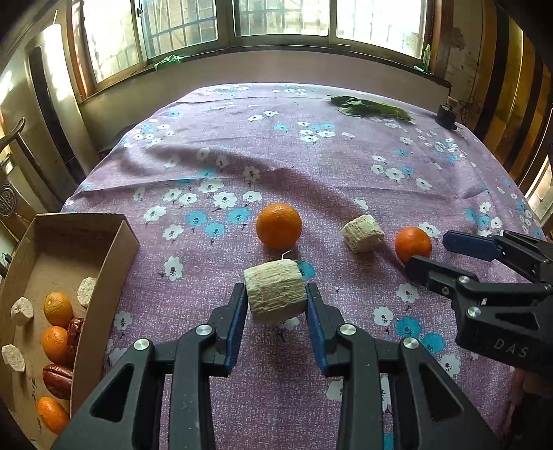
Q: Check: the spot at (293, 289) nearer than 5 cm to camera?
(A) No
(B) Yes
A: A
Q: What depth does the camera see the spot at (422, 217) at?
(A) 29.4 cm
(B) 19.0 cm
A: B
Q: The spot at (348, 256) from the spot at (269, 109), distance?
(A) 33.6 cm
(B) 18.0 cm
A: A
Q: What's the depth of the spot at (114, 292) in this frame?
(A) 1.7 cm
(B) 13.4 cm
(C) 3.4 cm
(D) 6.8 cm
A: B
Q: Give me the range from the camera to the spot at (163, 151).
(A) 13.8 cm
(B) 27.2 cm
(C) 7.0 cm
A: B
